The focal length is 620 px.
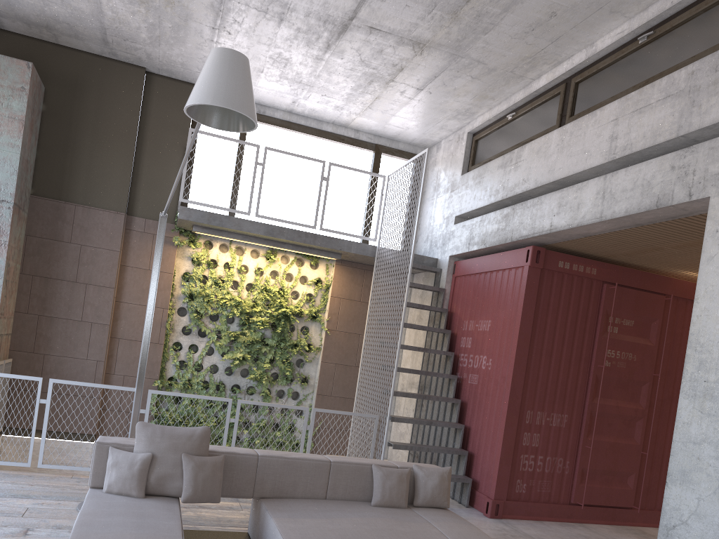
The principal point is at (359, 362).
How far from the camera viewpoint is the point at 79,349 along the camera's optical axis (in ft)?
27.1

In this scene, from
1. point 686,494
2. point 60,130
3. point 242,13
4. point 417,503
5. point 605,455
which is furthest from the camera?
point 60,130

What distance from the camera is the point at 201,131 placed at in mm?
7845

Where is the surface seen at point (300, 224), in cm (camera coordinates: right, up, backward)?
(-79, 186, -832)

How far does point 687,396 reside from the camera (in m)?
4.49

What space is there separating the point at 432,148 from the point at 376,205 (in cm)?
128

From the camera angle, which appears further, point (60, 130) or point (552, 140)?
point (60, 130)

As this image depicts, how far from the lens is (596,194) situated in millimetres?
5777

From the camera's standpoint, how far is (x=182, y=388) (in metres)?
8.86

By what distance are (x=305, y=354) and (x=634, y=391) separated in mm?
4562

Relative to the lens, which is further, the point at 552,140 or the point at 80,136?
the point at 80,136

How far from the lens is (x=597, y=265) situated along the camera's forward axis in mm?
7165

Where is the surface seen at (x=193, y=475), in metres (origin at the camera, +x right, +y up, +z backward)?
(-1.23, -0.84, -4.57)

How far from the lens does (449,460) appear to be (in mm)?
7840

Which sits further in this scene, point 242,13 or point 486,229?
point 486,229

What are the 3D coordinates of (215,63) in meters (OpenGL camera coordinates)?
(-0.84, 1.76, -3.62)

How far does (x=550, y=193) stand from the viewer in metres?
6.50

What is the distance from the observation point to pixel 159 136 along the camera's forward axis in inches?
336

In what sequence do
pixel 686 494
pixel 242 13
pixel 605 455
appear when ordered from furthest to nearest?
pixel 605 455
pixel 242 13
pixel 686 494

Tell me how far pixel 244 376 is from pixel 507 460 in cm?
430

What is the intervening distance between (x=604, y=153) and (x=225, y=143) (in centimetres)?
545

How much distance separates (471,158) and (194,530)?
20.2 ft

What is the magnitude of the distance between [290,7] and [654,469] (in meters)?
6.74
